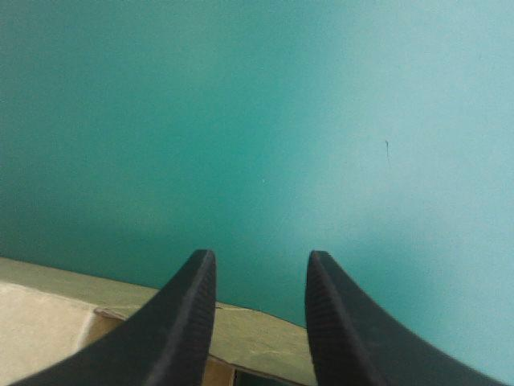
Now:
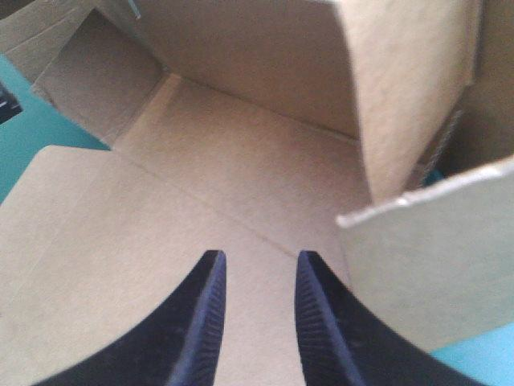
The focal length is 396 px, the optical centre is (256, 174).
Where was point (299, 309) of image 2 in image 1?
on the gripper
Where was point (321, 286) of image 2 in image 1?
on the gripper
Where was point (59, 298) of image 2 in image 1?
out of view
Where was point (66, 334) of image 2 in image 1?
out of view
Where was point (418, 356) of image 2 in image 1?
on the gripper
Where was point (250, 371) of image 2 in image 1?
out of view
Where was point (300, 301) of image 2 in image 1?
on the gripper
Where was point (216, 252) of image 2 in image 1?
on the gripper
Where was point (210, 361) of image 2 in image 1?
on the gripper
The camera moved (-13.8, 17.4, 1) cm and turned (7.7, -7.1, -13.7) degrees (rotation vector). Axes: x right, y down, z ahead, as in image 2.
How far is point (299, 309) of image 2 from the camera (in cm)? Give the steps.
Match in image 1: it moves with the camera, so can't triangulate
Depth by eye ≈ 11.2 cm
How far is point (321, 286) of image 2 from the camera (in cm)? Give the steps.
Match in image 1: it moves with the camera, so can't triangulate
Depth by eye ≈ 9.6 cm
